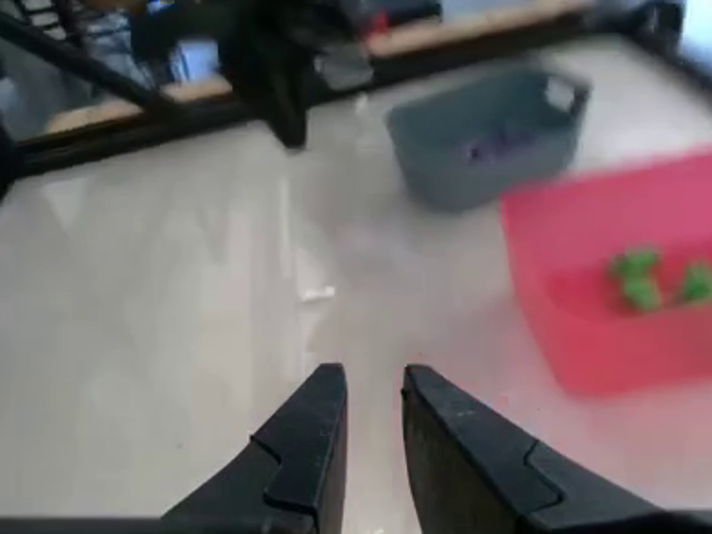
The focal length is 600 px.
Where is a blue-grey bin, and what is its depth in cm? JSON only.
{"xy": [525, 98], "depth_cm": 51.3}
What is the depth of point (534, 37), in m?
0.67
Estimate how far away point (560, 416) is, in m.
0.32
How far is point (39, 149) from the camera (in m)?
0.72
